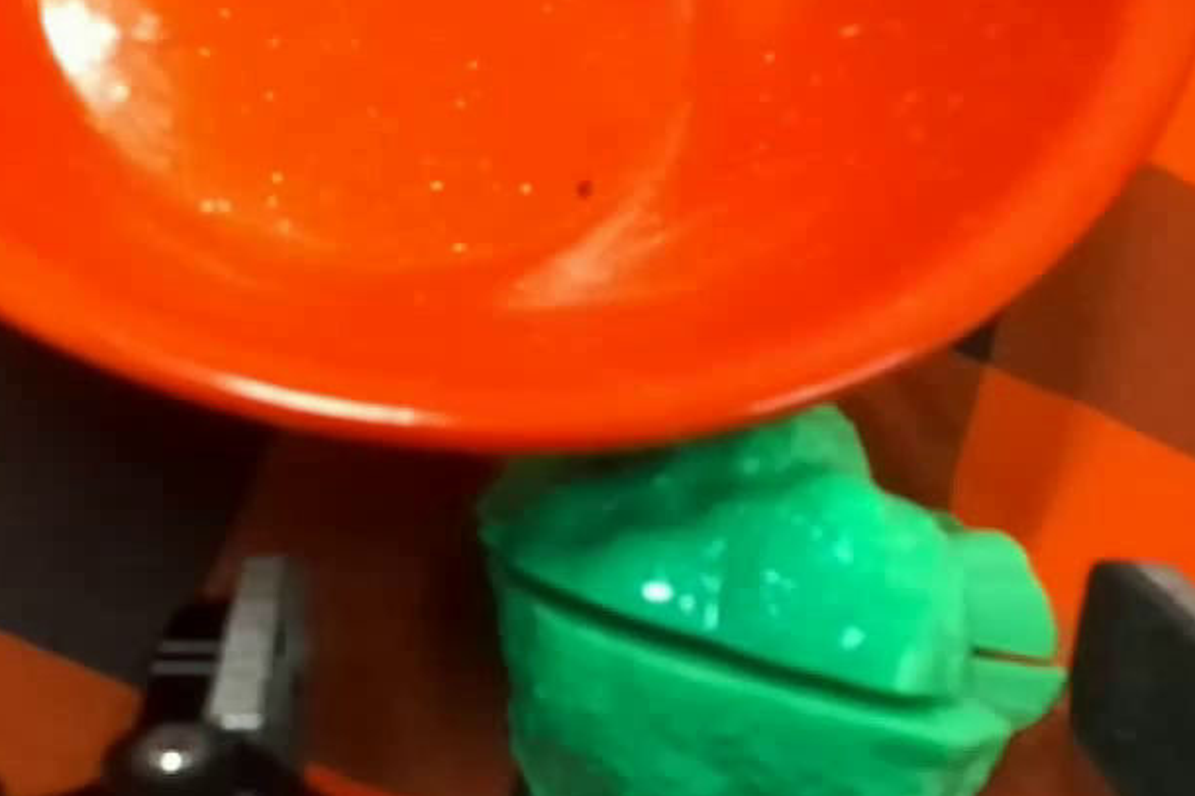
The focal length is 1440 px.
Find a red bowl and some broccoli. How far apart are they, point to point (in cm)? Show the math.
Red bowl: at (375, 38), depth ≈ 18.6 cm
Broccoli: at (750, 683), depth ≈ 12.4 cm
Difference in the image plane ≈ 8.1 cm
Depth difference = 18.6 - 12.4 = 6.2 cm
Distance = √(difference in the image plane² + depth difference²) = √(8.1² + 6.2²) = 10.2 cm
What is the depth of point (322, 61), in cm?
18.3
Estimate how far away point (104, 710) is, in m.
0.159
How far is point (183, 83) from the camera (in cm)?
17.9
